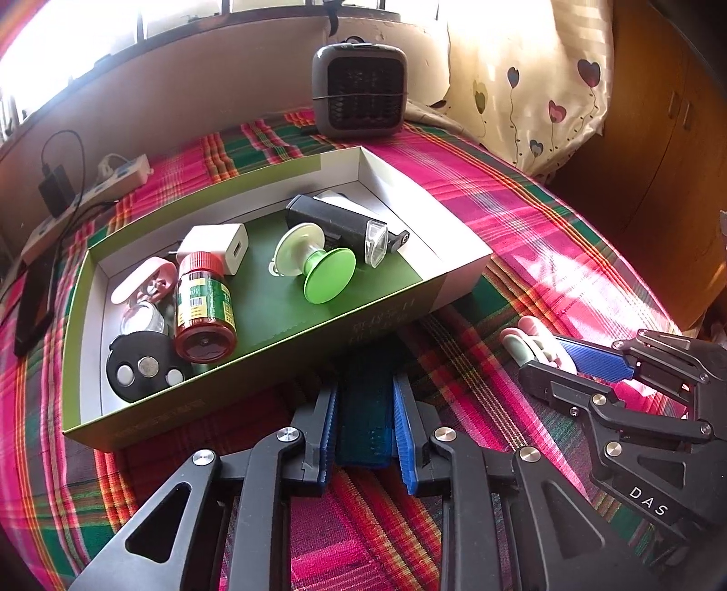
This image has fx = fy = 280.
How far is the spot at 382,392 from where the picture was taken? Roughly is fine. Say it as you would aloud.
one hundred nineteen millimetres
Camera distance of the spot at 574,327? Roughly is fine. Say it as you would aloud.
one hundred fifty-three millimetres
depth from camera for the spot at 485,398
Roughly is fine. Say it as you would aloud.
one hundred twenty-six millimetres
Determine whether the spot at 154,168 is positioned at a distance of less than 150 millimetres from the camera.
no
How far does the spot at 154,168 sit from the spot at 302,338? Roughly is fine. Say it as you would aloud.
three hundred ninety-one millimetres
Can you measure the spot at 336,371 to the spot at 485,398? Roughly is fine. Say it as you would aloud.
seventy-six millimetres
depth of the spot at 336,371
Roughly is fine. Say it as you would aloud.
one hundred thirty millimetres
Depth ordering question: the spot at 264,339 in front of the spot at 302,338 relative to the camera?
no
